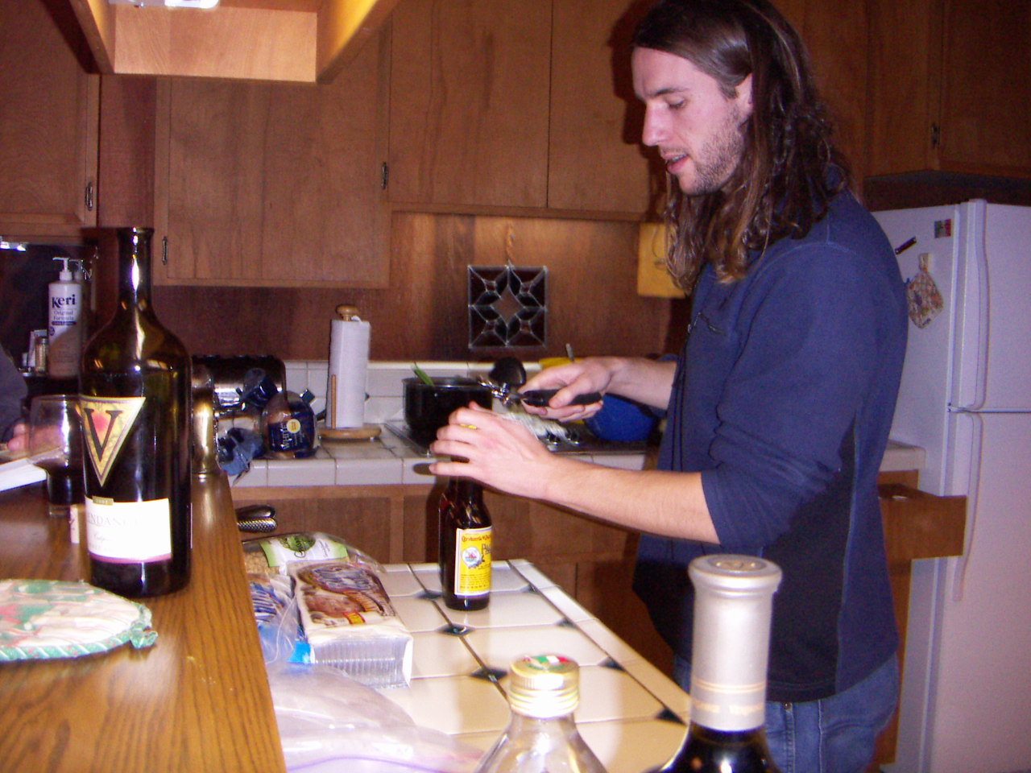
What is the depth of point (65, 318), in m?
2.394
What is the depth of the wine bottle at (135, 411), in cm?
101.5
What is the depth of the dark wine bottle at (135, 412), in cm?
101.5
